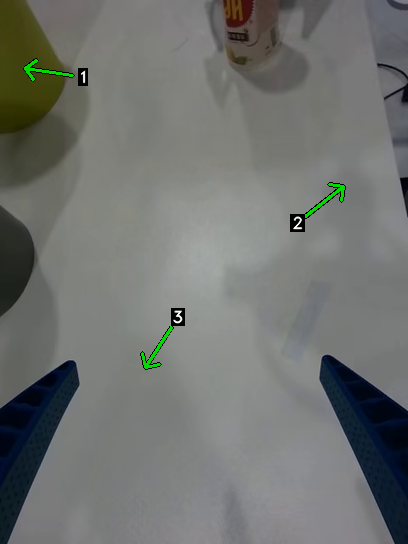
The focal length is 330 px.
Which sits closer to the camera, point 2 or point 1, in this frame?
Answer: point 2
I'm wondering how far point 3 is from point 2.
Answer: about 11.2 in
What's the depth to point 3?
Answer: about 13.6 in
